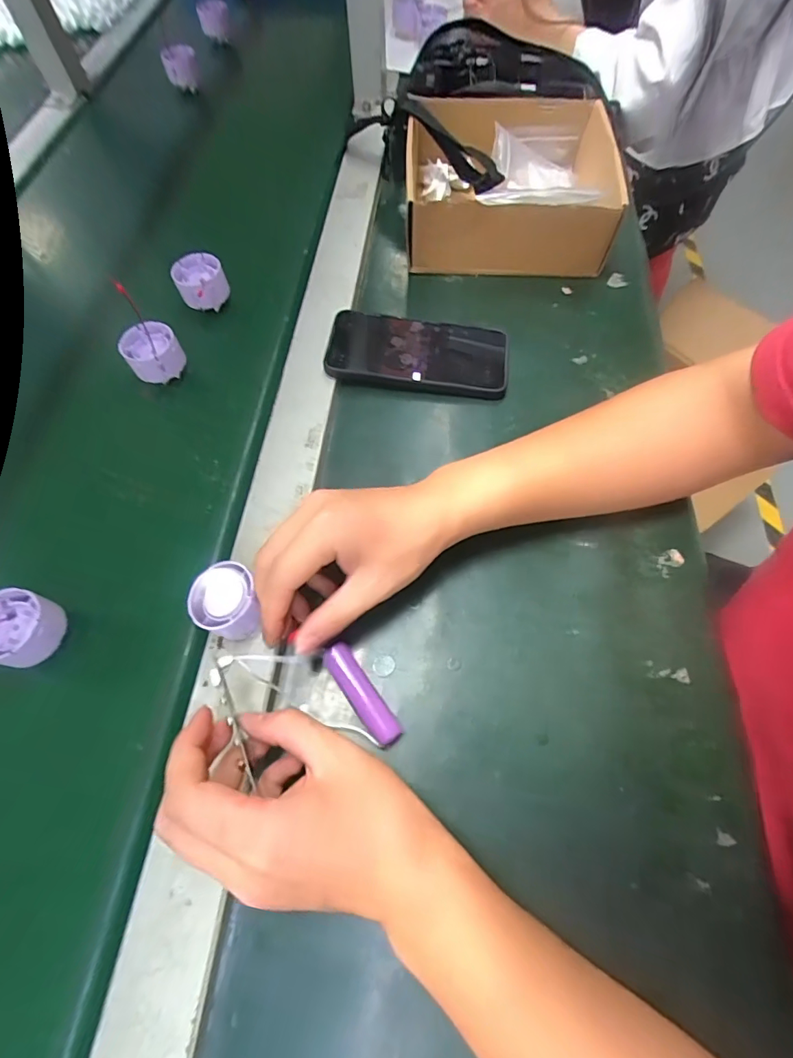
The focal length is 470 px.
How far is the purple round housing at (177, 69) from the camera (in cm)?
64.5
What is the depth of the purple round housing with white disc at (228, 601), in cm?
31.4
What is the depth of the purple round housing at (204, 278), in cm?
46.0
